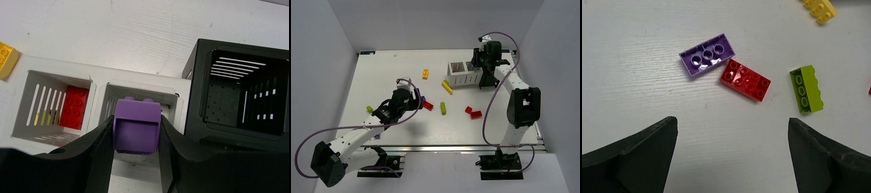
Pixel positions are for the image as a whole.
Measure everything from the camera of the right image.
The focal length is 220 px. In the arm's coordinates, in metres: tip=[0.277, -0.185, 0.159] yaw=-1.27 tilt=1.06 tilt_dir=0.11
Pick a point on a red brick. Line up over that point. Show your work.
Red brick: pixel (745, 79)
Where the gripper would land: (700, 125)
Error right in the image ≈ 0.053 m
Error up in the image ≈ 0.059 m
Image right, in the arm's axes = (cos(yaw), sin(yaw)) = (cos(-1.27), sin(-1.27)) = (0.296, -0.955)
Image up, in the arm's axes = (-sin(yaw), cos(yaw)) = (0.955, 0.296)
Move = error right * image right + error up * image up = 0.053 * (0.296, -0.955) + 0.059 * (0.955, 0.296) = (0.072, -0.033) m
Target = tip + move = (0.277, -0.185) + (0.072, -0.033) = (0.349, -0.218) m
Distance to move = sqrt(0.072^2 + (-0.033)^2) = 0.079 m
Lined up already (within 0.02 m)? 0.079 >= 0.02, so no
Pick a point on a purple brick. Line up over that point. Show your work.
Purple brick: pixel (708, 53)
Where the gripper would land: (700, 125)
Error right in the image ≈ 0.004 m
Error up in the image ≈ 0.090 m
Image right, in the arm's axes = (cos(yaw), sin(yaw)) = (cos(-1.27), sin(-1.27)) = (0.296, -0.955)
Image up, in the arm's axes = (-sin(yaw), cos(yaw)) = (0.955, 0.296)
Move = error right * image right + error up * image up = 0.004 * (0.296, -0.955) + 0.090 * (0.955, 0.296) = (0.087, 0.023) m
Target = tip + move = (0.277, -0.185) + (0.087, 0.023) = (0.364, -0.162) m
Distance to move = sqrt(0.087^2 + 0.023^2) = 0.090 m
Lined up already (within 0.02 m)? 0.090 >= 0.02, so no
